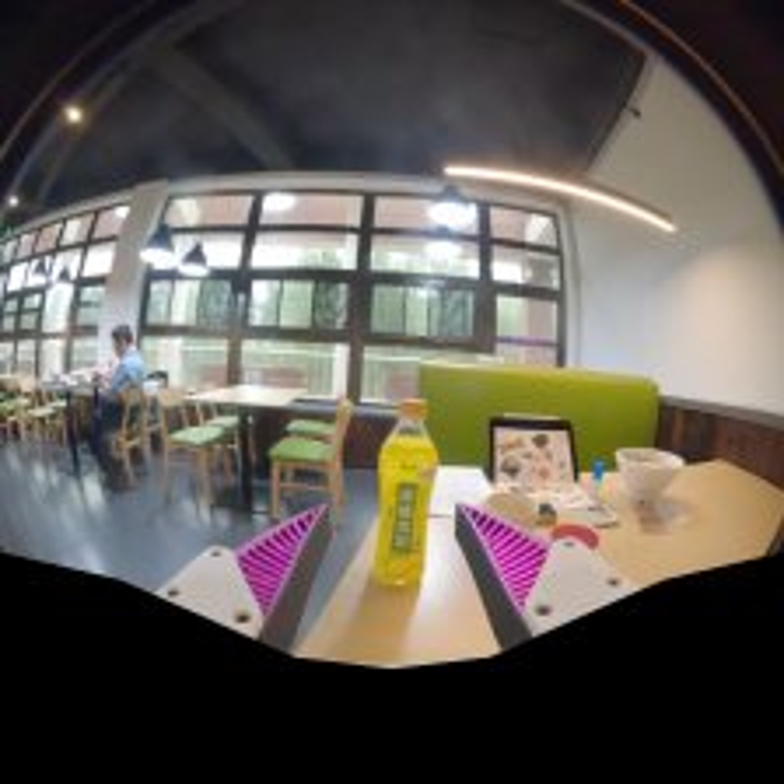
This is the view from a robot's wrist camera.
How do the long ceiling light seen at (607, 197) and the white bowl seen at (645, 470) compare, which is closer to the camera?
The white bowl is in front.
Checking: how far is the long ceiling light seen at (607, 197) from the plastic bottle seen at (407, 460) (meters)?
I'd say 1.411 m.
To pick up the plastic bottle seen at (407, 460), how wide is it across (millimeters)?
50 mm or so.
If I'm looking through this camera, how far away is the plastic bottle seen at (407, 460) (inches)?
Estimated at 11.6 in.
